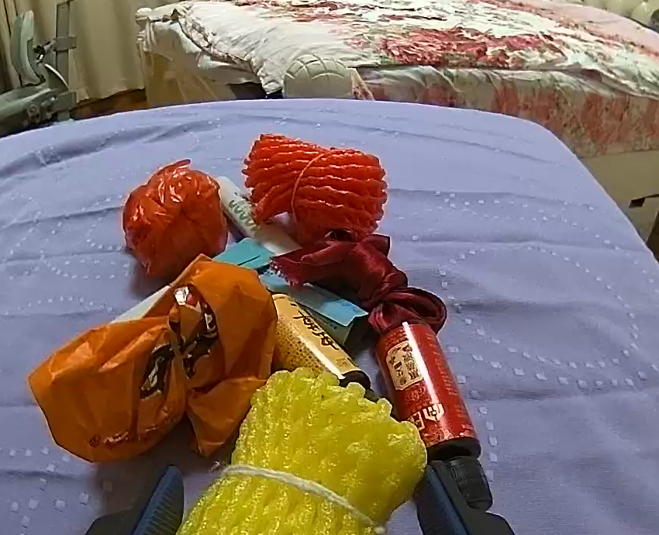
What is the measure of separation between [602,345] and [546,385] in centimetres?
4.3

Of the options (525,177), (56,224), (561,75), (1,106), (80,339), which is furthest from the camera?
(1,106)

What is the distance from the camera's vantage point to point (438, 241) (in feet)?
0.829

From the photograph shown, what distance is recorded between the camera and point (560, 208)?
28.7 cm

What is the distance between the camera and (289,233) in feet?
0.786

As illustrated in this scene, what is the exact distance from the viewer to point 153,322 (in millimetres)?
140

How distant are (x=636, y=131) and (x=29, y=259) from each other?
50.16 inches

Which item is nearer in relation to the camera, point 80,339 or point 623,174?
point 80,339

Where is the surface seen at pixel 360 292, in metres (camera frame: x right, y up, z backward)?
(0.013, -0.010, -0.192)

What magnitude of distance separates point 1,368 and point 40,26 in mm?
2808

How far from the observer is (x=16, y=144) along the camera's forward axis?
1.394 feet

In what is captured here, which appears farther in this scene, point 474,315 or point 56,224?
point 56,224

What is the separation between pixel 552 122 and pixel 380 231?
0.791 meters

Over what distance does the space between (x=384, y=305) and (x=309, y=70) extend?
1.539 feet

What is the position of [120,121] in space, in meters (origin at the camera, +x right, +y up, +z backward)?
(-0.203, 0.153, -0.432)

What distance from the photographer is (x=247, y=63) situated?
0.717 meters

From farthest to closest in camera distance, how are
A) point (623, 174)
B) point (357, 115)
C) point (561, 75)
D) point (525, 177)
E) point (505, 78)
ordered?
point (623, 174)
point (561, 75)
point (505, 78)
point (357, 115)
point (525, 177)

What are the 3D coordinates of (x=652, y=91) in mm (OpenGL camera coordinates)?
(814, 488, -958)

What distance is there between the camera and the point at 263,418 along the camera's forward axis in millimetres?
114

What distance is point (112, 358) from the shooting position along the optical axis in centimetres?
12.8

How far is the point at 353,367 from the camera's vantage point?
6.31 inches

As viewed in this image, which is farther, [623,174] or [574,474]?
[623,174]
